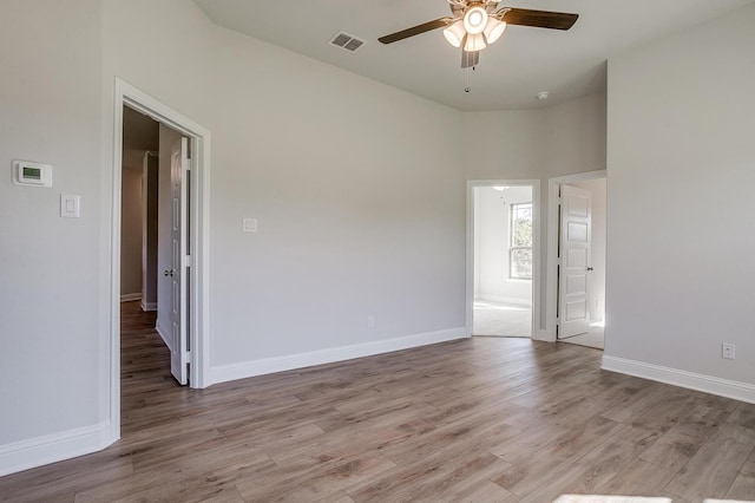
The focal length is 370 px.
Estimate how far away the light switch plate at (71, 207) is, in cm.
205.3
